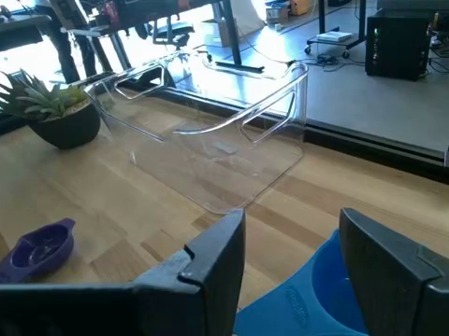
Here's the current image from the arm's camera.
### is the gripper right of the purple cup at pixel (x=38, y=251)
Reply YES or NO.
YES

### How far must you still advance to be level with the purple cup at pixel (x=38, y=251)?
Roughly 0.153 metres ahead of the tips.

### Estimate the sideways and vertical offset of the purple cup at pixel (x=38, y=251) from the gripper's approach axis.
You'd move 0.238 metres to the left and 0.125 metres down.

